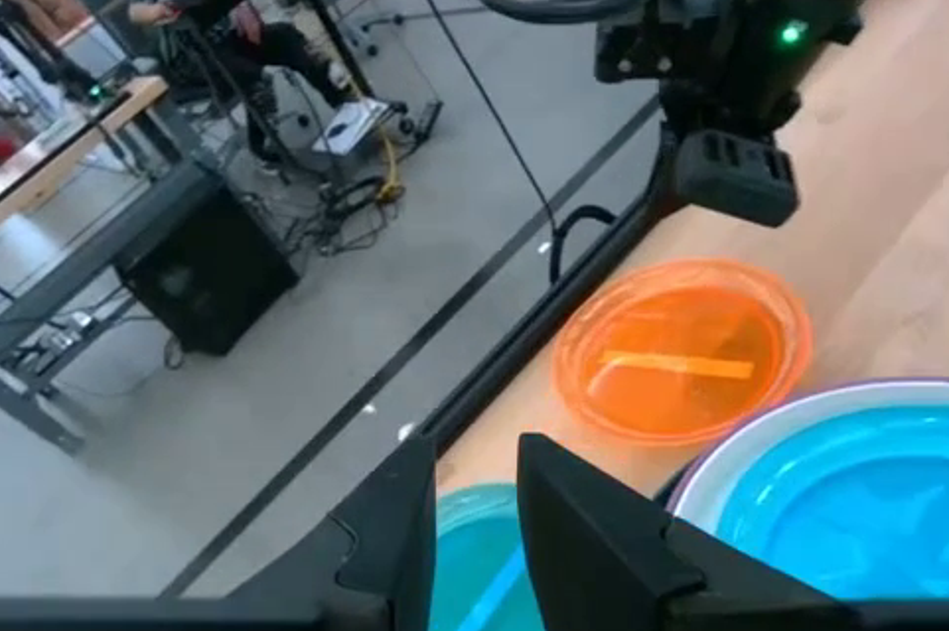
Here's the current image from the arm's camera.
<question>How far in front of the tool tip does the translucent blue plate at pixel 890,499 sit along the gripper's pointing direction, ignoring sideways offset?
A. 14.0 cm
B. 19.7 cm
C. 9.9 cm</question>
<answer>A</answer>
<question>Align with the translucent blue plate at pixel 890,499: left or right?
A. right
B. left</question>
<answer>A</answer>
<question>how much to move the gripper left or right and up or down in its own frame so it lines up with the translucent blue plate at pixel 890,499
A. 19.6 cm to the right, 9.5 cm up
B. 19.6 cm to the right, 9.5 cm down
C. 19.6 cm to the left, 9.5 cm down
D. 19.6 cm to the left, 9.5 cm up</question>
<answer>B</answer>
